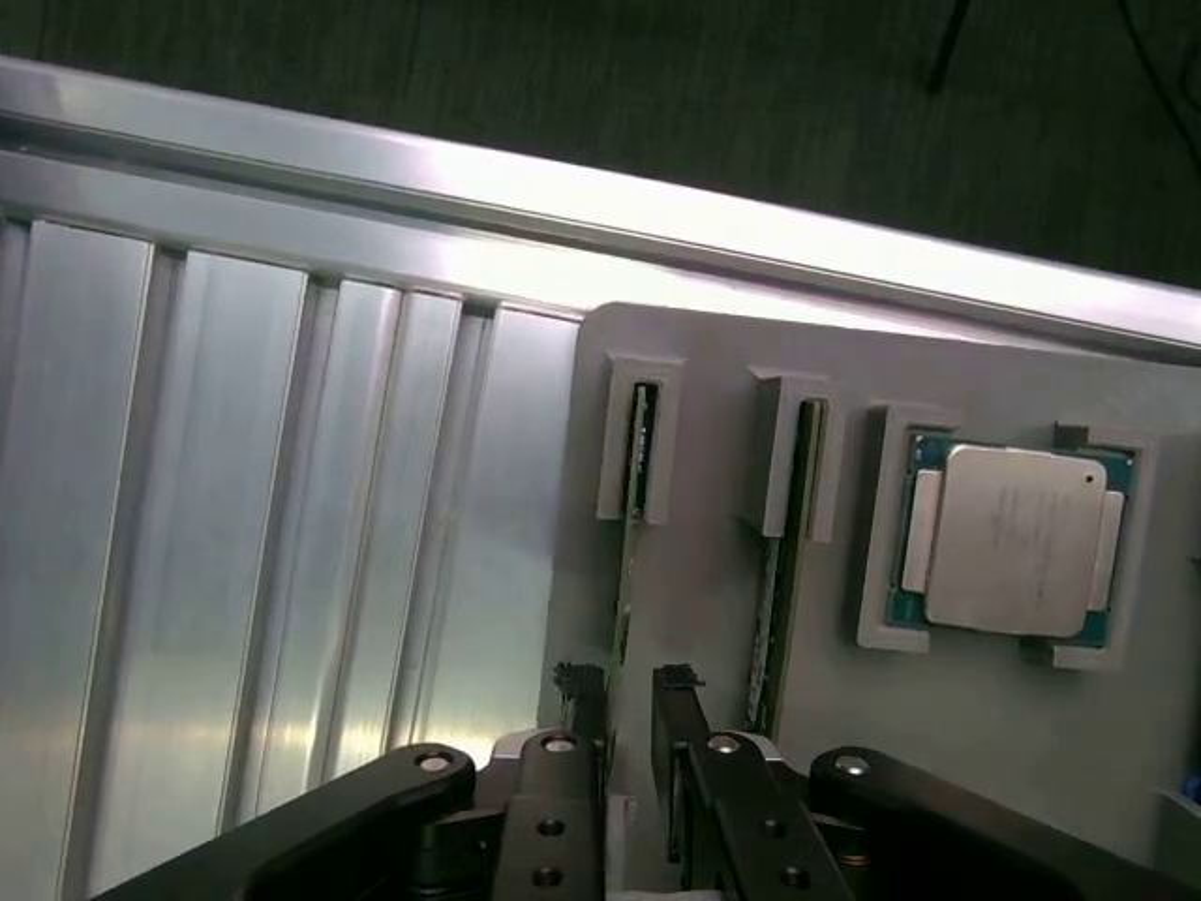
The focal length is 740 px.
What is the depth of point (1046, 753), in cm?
18.6
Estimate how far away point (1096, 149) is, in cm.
101.2
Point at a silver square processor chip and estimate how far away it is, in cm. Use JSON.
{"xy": [1019, 511], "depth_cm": 16.9}
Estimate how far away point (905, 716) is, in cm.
18.5
